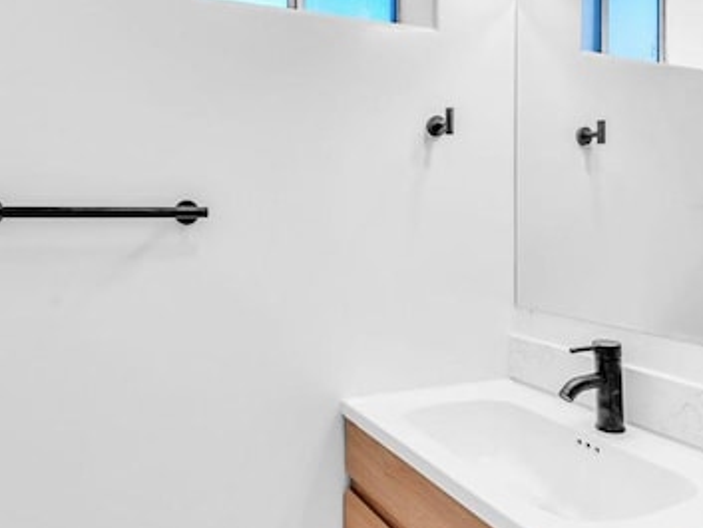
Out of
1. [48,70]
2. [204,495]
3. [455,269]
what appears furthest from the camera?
[455,269]

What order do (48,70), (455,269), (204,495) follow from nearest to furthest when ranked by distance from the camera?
(48,70) → (204,495) → (455,269)

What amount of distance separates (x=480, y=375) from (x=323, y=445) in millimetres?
474

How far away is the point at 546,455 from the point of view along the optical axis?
54.9 inches

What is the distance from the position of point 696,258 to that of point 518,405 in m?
0.51

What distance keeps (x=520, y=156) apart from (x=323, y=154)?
571 mm

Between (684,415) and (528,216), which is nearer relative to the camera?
(684,415)

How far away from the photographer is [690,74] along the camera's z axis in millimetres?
1225

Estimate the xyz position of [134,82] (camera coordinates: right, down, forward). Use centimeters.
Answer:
(-47, -39, 118)

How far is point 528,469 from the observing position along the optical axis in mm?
1411

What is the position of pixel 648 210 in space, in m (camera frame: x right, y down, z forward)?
(0.63, -0.12, 1.34)

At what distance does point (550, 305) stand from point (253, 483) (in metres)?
0.86

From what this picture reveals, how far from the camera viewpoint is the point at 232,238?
131 cm

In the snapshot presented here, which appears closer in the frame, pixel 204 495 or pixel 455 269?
pixel 204 495

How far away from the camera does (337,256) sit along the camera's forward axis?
1422mm

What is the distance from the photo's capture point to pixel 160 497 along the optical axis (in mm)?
1279

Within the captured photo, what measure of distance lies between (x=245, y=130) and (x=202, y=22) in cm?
26

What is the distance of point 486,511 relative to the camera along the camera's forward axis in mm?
966

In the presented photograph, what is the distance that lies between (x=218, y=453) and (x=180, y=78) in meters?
0.84

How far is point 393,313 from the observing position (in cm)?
150

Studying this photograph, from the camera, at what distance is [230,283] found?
1312 millimetres

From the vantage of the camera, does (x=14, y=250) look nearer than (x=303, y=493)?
Yes

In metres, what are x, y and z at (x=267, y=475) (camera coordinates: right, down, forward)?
(-0.20, 0.49, 1.39)
